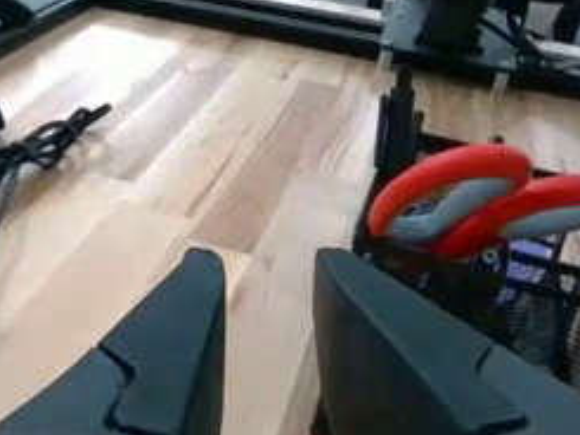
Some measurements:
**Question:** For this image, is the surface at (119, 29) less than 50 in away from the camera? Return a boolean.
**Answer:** True

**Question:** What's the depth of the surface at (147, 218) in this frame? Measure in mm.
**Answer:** Maybe 458 mm.

